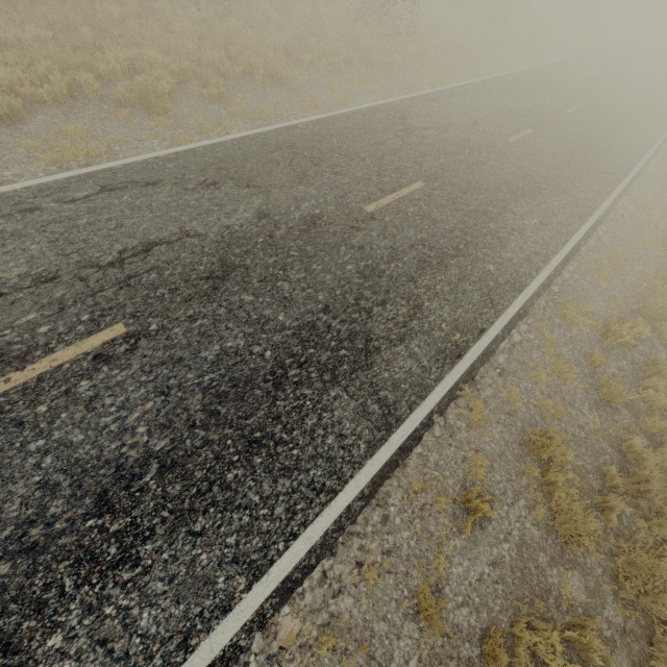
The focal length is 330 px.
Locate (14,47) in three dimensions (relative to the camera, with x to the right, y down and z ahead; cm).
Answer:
(-768, -688, 802)

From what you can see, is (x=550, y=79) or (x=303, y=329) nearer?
(x=303, y=329)

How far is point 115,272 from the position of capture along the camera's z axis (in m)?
5.02

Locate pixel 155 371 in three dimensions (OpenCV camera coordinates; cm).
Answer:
(-232, 50, 435)

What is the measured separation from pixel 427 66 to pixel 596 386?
585 inches

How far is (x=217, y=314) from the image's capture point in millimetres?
5020

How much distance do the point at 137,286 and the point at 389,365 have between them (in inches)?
158

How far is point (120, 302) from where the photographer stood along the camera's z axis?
15.6 ft

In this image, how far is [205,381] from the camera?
174 inches

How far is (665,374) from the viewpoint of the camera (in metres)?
6.60

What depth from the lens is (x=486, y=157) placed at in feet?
32.8

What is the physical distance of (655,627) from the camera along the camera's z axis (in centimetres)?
434

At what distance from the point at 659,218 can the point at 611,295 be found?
5.90 metres

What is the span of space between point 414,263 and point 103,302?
5.35 metres

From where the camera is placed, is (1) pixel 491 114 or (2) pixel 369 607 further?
(1) pixel 491 114

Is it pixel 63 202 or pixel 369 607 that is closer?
pixel 369 607

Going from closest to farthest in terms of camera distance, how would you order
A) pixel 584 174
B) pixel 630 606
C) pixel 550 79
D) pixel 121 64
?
pixel 630 606 < pixel 121 64 < pixel 584 174 < pixel 550 79

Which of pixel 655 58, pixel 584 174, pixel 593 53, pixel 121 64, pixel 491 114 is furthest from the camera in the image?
pixel 655 58

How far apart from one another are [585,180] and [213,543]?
14011mm

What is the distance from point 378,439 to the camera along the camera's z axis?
15.2 ft

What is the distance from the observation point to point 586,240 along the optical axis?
30.0 feet

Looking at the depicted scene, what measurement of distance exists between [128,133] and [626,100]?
78.2 ft
